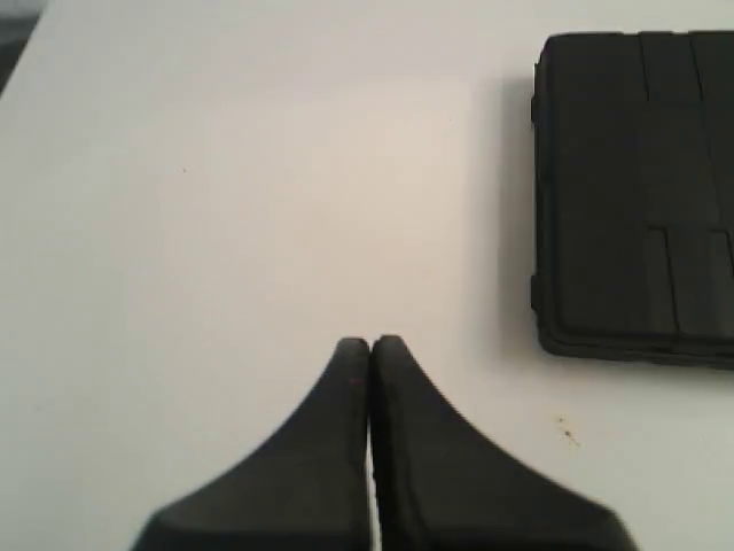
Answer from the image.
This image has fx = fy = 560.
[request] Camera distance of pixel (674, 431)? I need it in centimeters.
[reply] 37.2 centimeters
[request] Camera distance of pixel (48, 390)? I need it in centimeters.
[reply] 43.8 centimeters
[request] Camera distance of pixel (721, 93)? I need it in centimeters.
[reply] 41.8 centimeters
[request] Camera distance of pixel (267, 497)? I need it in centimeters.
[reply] 6.0 centimeters
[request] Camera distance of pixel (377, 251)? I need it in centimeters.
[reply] 45.5 centimeters
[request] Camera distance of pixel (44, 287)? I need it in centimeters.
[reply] 47.9 centimeters
